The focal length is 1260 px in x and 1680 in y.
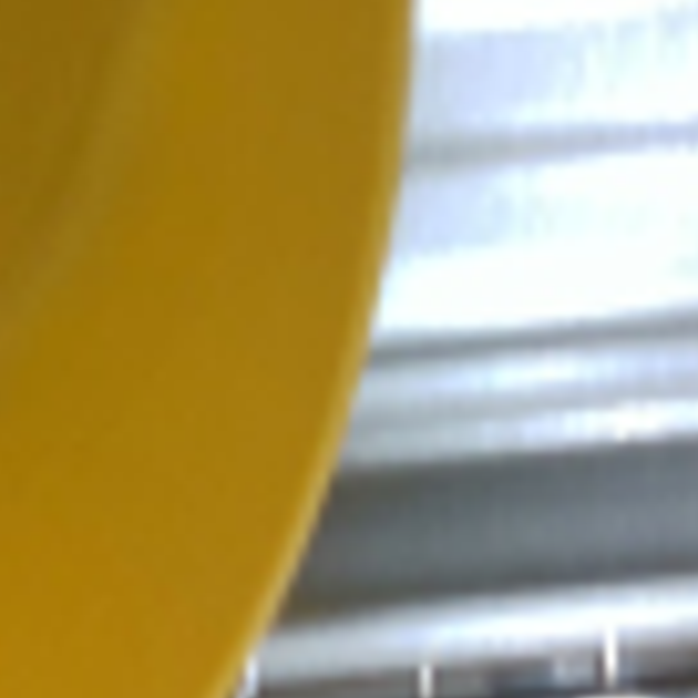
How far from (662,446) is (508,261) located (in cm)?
2.3

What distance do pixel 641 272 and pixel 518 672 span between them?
0.12 meters

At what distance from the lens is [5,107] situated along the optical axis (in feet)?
0.37

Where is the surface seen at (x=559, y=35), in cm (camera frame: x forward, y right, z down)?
(12.0, 1.9, -2.2)

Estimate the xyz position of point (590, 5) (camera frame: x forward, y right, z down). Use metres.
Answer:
(0.120, 0.022, -0.024)

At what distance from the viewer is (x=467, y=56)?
0.12 meters

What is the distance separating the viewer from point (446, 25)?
0.388ft

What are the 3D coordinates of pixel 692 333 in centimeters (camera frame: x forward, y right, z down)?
(13.1, 3.4, -0.1)

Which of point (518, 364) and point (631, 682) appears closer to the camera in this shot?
point (518, 364)

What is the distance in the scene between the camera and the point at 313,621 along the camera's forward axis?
0.13 m

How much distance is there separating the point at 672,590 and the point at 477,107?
0.143 ft

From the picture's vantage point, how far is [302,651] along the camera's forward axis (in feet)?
0.42

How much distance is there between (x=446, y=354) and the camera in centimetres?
12.8

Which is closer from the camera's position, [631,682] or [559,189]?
[559,189]

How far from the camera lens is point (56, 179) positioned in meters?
0.11

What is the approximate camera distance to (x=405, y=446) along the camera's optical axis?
5.13 inches

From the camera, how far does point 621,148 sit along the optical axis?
0.12 metres

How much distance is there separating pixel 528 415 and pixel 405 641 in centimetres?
2.1
